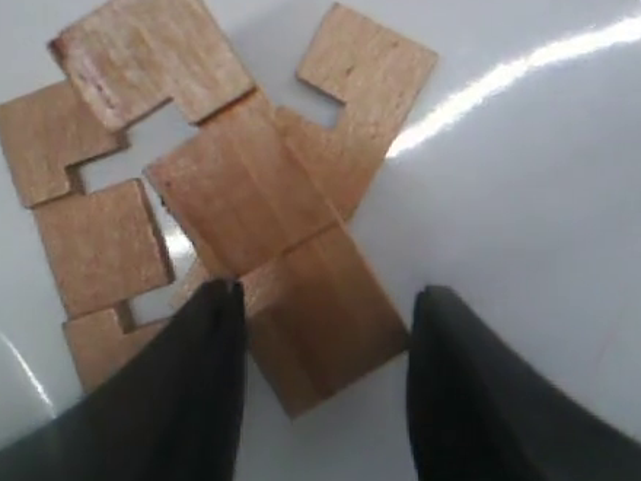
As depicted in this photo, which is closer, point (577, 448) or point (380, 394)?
point (577, 448)

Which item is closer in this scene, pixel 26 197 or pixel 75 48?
pixel 75 48

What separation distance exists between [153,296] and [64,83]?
52mm

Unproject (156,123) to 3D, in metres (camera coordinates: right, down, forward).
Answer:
(-0.037, -0.027, 0.163)

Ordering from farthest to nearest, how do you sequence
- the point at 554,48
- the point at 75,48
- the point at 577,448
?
the point at 554,48, the point at 75,48, the point at 577,448

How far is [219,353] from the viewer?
0.10 meters

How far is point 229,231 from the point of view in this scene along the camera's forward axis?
0.375 ft

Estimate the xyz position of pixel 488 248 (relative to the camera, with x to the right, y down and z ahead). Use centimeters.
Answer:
(3.6, 0.2, 15.5)

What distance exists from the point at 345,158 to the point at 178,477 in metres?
0.10

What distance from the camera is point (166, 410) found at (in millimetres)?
79

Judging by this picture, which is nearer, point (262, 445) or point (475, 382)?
point (475, 382)

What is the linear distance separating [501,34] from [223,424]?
0.11 m

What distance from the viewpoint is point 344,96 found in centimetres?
15.3

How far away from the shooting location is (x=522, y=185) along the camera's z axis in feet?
0.50

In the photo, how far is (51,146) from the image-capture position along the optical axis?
0.16 metres

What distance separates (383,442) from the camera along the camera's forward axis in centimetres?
16.1

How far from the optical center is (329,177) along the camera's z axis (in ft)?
0.51

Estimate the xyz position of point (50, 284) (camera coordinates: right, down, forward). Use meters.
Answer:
(-0.062, 0.010, 0.169)

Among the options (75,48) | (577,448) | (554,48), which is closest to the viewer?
(577,448)

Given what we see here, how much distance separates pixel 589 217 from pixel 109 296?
0.11 m

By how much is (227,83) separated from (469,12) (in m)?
0.07

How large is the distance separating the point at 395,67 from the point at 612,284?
0.07 m

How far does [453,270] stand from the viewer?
6.17 inches
